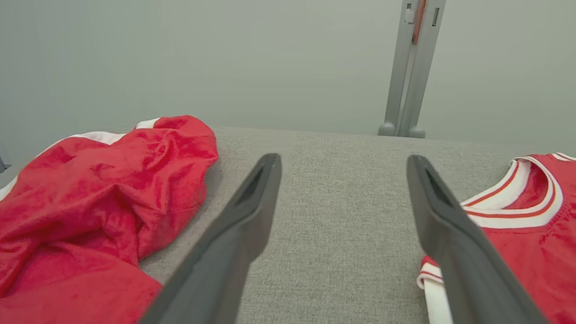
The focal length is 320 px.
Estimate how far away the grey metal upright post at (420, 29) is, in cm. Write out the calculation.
Actual size ≈ 8.1 cm
Edge pixels: (398, 26), (438, 33)
Size in the image = √((438 − 398)² + (33 − 26)²) = 41 px
Depth = focal length × actual size ÷ size in the image = 320 × 8.1 ÷ 41 = 63.2 cm
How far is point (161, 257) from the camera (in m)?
0.222
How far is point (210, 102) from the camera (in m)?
0.706
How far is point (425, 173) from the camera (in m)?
0.096
